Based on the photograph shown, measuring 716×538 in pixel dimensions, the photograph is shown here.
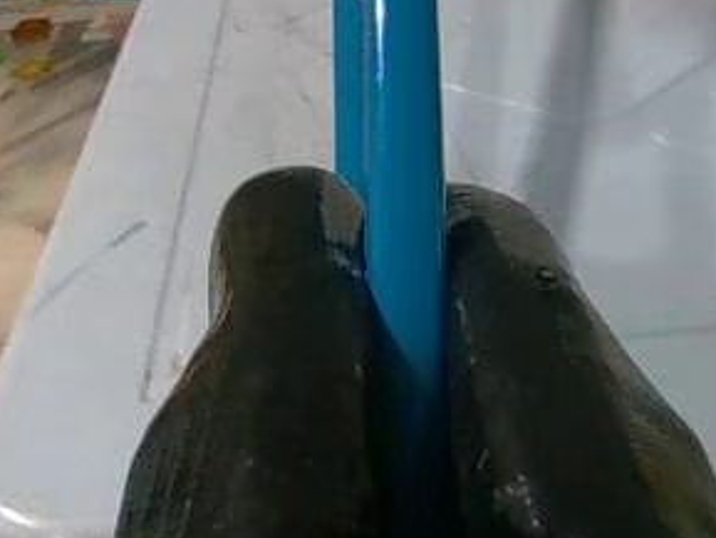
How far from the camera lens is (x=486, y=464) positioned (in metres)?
0.065

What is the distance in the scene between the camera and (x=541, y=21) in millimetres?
275

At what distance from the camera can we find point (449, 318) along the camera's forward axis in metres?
0.077

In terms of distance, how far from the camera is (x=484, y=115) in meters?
0.239

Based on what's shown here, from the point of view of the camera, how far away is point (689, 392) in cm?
16.4

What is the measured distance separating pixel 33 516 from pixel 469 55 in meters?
0.162

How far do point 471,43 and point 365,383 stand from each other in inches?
8.49

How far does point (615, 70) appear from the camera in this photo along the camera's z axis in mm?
249

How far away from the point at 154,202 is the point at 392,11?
5.71 inches

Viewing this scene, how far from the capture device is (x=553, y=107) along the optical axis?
23.8cm

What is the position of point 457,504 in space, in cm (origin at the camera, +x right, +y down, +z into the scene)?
(0.7, 1.6, 7.0)

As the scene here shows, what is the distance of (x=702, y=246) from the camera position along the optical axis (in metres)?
0.192

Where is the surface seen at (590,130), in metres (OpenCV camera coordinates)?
(0.053, -0.032, 0.228)

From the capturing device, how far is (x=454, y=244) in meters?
0.082

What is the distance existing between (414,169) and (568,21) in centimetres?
21.2

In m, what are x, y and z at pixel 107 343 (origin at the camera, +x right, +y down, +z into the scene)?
(-0.046, 0.014, 0.187)
